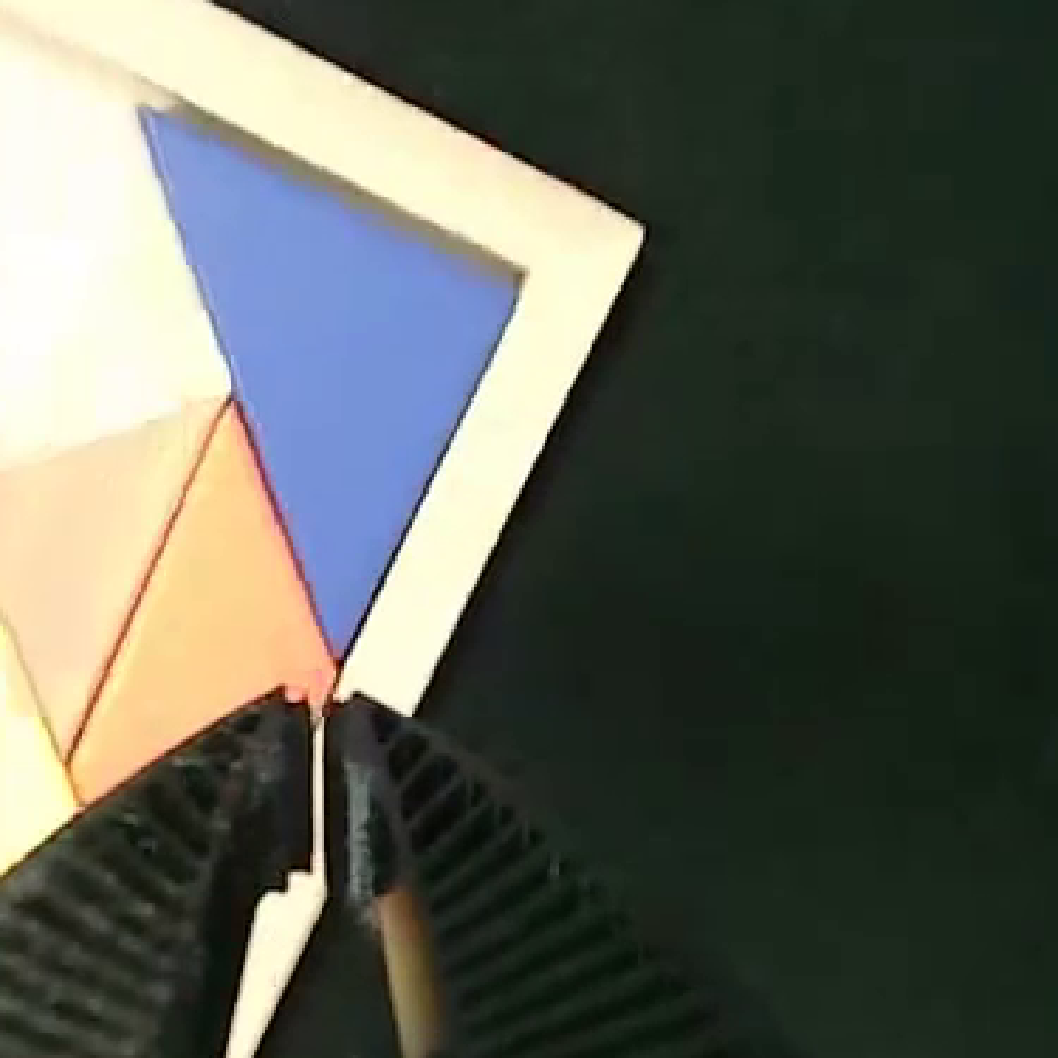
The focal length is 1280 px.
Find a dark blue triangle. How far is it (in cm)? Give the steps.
Location: (339, 356)
Endpoints: (231, 390), (517, 292)
Span in pixels = √((517 - 231)² + (390 - 292)²) = 302 px
Real span ≈ 3.6 cm
Depth = focal length × real span / span in pixels = 1280 × 3.6 / 302 = 15.3 cm
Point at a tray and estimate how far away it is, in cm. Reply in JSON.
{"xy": [568, 260], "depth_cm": 15.1}
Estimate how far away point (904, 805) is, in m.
0.172
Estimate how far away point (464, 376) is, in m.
0.152
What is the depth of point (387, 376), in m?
0.152
